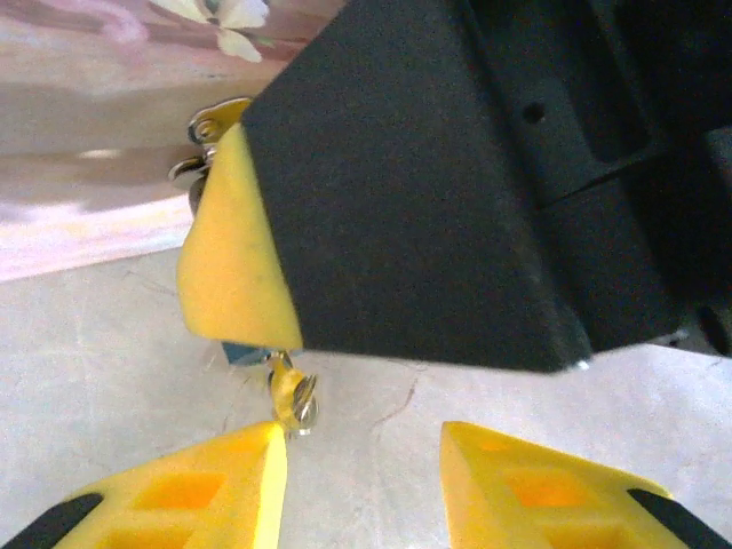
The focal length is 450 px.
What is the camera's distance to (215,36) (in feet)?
0.280

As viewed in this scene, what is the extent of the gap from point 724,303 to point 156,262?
0.149 metres

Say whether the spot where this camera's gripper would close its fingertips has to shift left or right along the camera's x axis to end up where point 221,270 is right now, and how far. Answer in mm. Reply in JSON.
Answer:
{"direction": "left", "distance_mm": 24}

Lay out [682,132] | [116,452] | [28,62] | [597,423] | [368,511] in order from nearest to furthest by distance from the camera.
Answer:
[682,132] → [28,62] → [116,452] → [368,511] → [597,423]

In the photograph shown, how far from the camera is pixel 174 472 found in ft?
0.232

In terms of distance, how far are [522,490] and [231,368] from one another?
0.105 meters

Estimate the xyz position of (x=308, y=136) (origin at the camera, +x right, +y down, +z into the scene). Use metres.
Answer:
(-0.007, -0.019, 0.062)

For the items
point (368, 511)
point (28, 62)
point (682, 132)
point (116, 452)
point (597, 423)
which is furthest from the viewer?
point (597, 423)

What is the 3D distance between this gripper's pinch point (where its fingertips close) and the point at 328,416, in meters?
0.070

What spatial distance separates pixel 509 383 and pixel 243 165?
6.82 inches

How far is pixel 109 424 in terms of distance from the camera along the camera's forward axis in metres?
0.129

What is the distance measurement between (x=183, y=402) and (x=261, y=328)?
8.6 cm

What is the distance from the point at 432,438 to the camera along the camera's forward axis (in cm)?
17.6

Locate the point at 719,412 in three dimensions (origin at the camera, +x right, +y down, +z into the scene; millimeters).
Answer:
(223, 84, 275)

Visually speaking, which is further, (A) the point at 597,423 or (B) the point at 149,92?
(A) the point at 597,423

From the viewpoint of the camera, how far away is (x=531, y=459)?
0.238ft

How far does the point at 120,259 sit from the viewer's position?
14.6 centimetres

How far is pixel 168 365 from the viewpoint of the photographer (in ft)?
0.465

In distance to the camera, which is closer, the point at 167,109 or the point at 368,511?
the point at 167,109

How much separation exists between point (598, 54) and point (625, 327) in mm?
30

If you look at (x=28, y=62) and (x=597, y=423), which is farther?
(x=597, y=423)

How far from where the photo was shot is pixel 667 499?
62 millimetres

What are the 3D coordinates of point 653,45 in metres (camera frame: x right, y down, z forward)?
(0.029, -0.023, 0.044)

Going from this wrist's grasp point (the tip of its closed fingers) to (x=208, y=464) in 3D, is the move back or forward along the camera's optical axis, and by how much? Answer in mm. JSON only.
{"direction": "back", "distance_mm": 21}

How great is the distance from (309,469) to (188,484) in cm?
8.6

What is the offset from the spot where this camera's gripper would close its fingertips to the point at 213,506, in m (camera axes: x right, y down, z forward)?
(-0.021, -0.004, -0.032)

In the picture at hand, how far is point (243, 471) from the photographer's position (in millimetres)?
70
